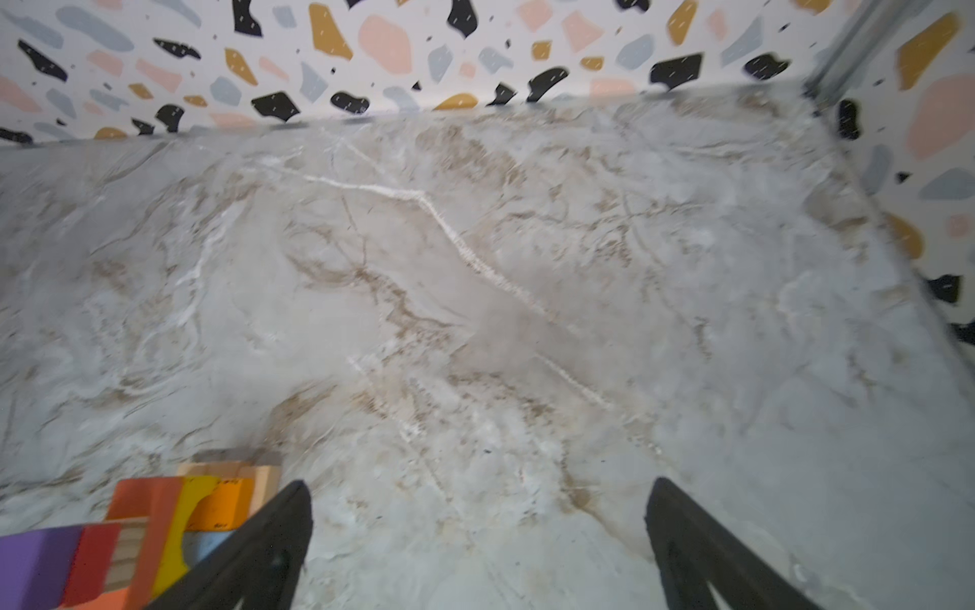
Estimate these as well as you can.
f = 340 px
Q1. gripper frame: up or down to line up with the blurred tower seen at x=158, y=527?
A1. down

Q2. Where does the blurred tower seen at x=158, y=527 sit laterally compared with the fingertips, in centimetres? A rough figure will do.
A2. left: 17 centimetres

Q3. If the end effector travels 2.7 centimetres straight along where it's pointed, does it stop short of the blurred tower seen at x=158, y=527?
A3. yes

